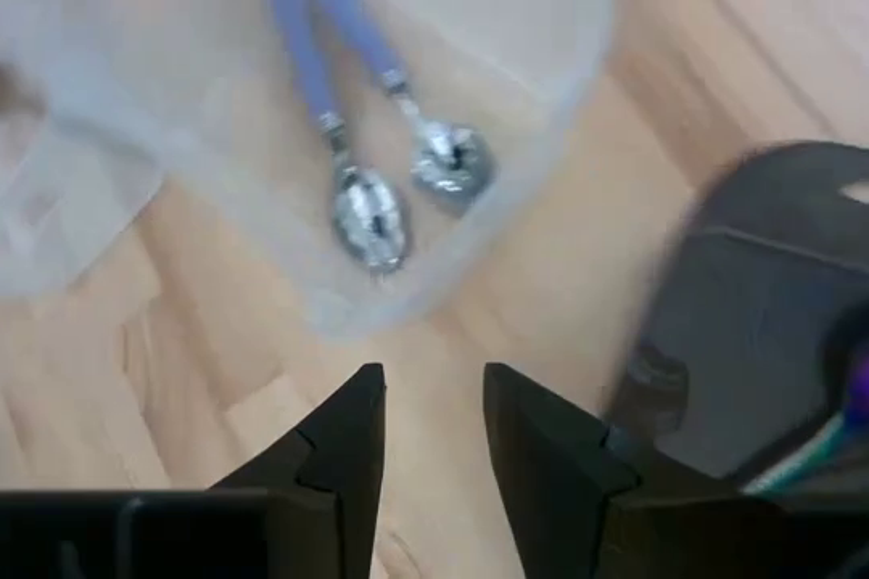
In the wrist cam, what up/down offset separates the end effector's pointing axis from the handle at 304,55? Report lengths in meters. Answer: 0.077 meters up
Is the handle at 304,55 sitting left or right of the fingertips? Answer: Left
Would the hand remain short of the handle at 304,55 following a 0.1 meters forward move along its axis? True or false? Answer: True
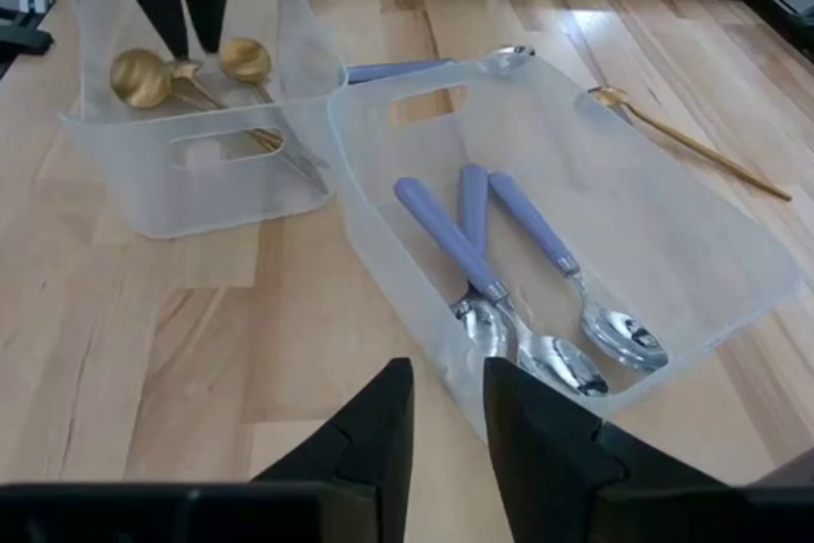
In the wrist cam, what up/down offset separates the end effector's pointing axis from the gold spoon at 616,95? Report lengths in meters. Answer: 0.057 meters up
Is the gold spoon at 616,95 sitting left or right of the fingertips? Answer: Right
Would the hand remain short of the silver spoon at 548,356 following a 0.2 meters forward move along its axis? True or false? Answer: False
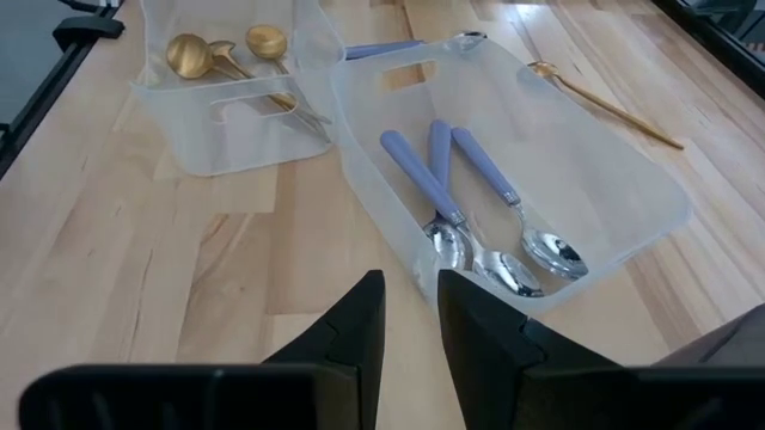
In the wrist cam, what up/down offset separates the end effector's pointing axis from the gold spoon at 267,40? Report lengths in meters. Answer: 0.087 meters up
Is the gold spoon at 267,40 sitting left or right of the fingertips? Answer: Left
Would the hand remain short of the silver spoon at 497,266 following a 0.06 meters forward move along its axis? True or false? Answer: True
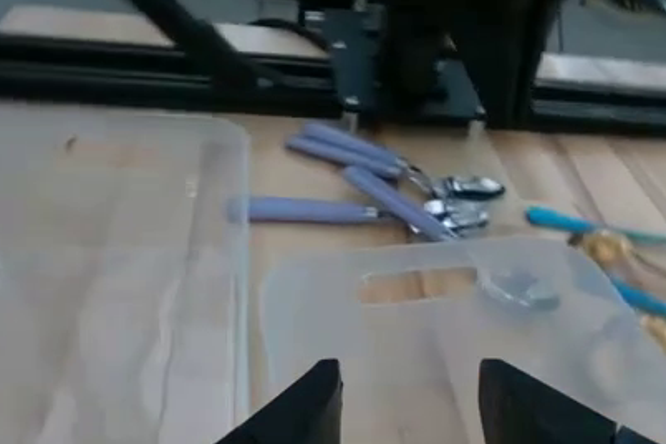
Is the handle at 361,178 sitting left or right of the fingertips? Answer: Left
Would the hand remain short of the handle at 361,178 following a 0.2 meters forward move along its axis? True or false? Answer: True
